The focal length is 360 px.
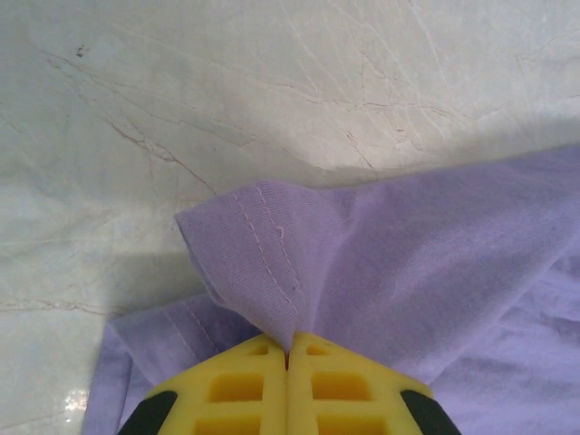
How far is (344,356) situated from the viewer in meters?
0.076

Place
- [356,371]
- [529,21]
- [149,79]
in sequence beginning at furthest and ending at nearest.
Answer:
[529,21], [149,79], [356,371]

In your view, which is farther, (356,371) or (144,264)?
(144,264)

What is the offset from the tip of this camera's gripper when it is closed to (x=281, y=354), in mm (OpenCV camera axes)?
(-2, -6, -16)

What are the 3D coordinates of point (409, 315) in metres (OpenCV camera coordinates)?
(0.050, 0.039, 0.142)

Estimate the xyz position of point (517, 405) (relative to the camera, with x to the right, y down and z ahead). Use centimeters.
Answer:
(12.2, 9.8, 18.5)

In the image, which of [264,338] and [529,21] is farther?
[529,21]

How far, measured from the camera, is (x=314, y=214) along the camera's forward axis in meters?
0.124

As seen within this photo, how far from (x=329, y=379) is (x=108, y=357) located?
93 millimetres

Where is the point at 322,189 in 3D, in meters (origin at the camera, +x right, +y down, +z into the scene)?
(0.014, -0.011, 0.135)

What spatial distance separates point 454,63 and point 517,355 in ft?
0.468

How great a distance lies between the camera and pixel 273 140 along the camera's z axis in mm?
127

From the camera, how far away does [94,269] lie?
0.122m

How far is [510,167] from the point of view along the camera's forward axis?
0.150 m

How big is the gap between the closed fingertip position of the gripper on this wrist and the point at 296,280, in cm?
1.9

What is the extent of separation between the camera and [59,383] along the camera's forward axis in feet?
0.413

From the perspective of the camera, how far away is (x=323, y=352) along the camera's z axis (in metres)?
0.079

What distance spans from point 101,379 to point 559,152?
0.209 m

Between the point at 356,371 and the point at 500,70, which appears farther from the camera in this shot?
the point at 500,70

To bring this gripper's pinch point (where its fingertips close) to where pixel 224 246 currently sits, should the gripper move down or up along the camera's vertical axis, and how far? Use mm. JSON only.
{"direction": "up", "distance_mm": 28}

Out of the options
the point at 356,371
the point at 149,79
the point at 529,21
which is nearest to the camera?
the point at 356,371

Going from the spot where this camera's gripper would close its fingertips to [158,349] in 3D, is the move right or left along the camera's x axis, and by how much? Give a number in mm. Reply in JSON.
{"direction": "left", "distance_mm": 46}

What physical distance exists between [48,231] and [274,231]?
0.254 feet

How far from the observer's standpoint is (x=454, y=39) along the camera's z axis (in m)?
0.136

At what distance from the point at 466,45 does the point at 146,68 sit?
119mm

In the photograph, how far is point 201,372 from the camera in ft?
0.227

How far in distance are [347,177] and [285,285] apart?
0.062 metres
